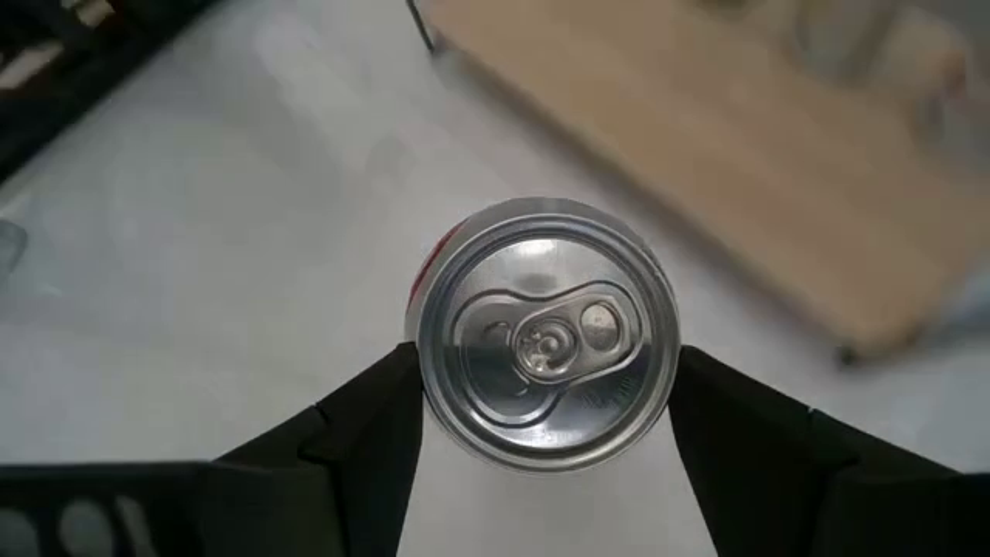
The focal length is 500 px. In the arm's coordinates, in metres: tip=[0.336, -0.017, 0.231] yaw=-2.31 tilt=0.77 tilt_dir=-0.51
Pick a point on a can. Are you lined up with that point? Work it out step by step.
Can: at (545, 330)
Going straight down, the gripper lands at: (549, 368)
Gap right in the picture ≈ 0.000 m
Gap up in the picture ≈ 0.007 m
Picture right, in the arm's axes = (cos(yaw), sin(yaw)) = (cos(-2.31), sin(-2.31)) = (-0.674, -0.739)
Picture up, in the arm's axes = (-sin(yaw), cos(yaw)) = (0.739, -0.674)
Move = gap right · picture right + gap up · picture up = 0.000 · (-0.674, -0.739) + 0.007 · (0.739, -0.674) = (0.005, -0.005) m
New position = tip + move = (0.336, -0.017) + (0.005, -0.005) = (0.341, -0.022) m
Length of the move = √(0.005² + (-0.005)²) = 0.007 m
Lined up (within 0.02 m)? 0.007 < 0.02, so yes
